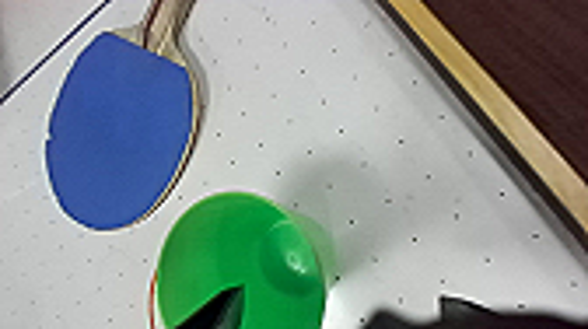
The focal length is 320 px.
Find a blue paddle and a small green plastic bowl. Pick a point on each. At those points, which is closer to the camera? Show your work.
Blue paddle: at (124, 117), depth: about 22.3 cm
Small green plastic bowl: at (278, 250), depth: about 17.5 cm
Depths: 17.5 < 22.3
Closer: small green plastic bowl
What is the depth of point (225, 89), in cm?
20.6
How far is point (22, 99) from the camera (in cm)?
28.2
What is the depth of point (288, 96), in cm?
18.9
